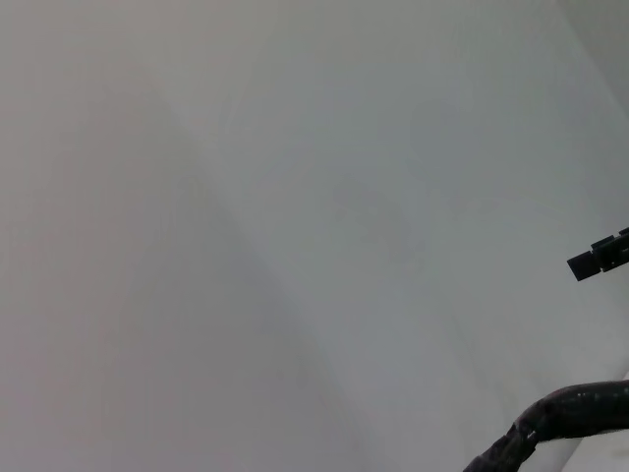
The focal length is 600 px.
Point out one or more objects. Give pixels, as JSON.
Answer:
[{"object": "handle", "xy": [560, 423]}]

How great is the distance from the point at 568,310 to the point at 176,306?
13.59 inches

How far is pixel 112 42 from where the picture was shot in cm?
35.2

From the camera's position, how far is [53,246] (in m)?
0.310

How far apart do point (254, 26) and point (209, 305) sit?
193 millimetres

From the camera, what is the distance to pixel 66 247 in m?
0.313

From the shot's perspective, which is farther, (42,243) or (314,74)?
(314,74)

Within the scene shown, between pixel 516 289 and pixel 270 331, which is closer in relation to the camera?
pixel 270 331

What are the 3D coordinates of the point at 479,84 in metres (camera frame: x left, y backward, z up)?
(-0.149, -0.526, 0.135)

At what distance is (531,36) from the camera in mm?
592

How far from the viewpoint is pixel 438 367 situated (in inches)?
16.67

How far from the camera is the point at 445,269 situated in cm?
45.0

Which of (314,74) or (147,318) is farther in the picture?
(314,74)

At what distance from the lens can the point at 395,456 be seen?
1.250ft

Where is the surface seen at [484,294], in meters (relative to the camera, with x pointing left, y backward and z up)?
(-0.136, -0.464, -0.043)

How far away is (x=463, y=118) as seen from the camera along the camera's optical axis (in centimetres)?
50.4

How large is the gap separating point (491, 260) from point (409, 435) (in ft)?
0.532

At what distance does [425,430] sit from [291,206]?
0.569ft
